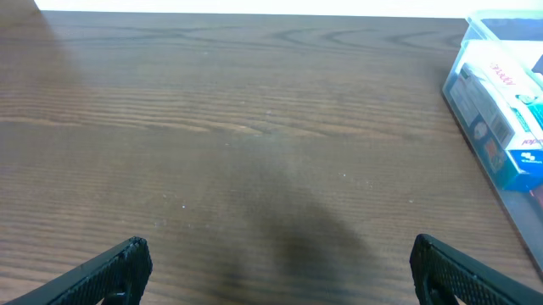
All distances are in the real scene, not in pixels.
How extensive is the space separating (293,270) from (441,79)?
349 millimetres

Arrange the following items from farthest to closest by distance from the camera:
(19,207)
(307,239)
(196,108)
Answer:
(196,108) > (19,207) > (307,239)

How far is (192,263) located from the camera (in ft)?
0.722

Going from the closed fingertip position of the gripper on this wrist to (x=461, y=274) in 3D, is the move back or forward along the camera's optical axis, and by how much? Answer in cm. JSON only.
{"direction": "back", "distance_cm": 2.5}

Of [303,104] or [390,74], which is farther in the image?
[390,74]

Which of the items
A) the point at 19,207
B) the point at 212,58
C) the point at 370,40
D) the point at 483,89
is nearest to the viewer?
the point at 19,207

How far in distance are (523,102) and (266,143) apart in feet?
0.822

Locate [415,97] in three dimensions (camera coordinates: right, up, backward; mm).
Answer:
(187, 73, -363)

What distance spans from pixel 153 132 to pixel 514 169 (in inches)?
14.52

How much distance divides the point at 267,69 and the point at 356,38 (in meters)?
0.182

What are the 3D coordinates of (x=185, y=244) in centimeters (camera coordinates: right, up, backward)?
(-7.4, -7.7, -23.1)

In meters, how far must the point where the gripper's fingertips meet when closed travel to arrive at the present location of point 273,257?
0.138

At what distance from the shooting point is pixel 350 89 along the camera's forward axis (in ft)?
1.240

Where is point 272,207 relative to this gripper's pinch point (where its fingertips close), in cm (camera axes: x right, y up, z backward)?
(0.0, -1.6, -16.0)

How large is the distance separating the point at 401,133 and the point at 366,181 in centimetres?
8.9

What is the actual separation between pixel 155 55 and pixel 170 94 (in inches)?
4.80

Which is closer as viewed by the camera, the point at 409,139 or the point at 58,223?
the point at 58,223

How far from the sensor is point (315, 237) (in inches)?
9.21

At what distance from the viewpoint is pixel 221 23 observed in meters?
0.526

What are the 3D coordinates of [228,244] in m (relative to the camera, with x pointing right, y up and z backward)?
(-0.038, -0.077, -0.231)

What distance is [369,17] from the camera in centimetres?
53.8

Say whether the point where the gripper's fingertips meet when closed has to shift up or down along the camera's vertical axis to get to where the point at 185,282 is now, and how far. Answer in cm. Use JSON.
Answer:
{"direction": "down", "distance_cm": 6.6}

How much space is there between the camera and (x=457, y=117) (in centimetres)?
32.6

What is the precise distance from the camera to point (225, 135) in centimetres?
31.9

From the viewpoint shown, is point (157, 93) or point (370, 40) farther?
point (370, 40)

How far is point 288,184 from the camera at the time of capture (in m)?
0.272

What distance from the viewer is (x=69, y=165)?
0.959 feet
